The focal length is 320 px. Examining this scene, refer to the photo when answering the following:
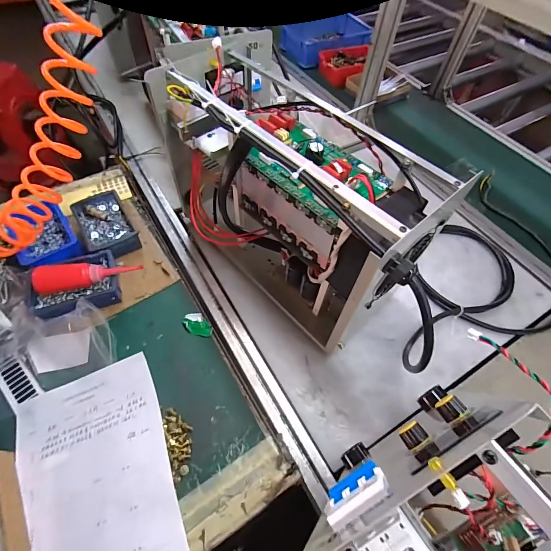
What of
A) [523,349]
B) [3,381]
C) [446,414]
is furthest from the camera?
[523,349]

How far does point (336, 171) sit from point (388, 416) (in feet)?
1.306

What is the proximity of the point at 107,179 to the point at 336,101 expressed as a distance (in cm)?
78.5

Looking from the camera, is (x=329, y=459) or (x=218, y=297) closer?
(x=329, y=459)

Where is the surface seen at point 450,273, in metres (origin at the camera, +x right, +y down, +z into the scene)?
(0.375, -0.003, 0.679)

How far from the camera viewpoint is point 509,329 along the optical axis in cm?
60.2

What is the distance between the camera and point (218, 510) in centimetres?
43.0

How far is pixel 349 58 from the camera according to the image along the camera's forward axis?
3.763 feet

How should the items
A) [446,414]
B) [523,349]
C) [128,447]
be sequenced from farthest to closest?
1. [523,349]
2. [128,447]
3. [446,414]

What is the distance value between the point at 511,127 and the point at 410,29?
1.081 metres

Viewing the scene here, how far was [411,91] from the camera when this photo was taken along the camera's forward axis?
111.1 cm

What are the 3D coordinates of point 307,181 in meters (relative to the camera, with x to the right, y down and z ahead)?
(0.039, -0.112, 0.380)

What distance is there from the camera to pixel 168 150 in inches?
23.02

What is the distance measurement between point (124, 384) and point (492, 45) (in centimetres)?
200.2

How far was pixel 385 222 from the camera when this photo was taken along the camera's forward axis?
1.107ft

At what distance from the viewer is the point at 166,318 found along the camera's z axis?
586mm

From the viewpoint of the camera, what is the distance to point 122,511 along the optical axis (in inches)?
16.26

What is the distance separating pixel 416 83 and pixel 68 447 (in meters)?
1.418

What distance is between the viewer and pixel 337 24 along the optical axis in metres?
1.296

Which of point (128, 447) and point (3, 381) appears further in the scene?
point (3, 381)

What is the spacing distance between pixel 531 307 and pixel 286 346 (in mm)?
504

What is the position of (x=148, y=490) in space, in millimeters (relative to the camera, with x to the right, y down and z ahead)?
(-169, 285, 421)
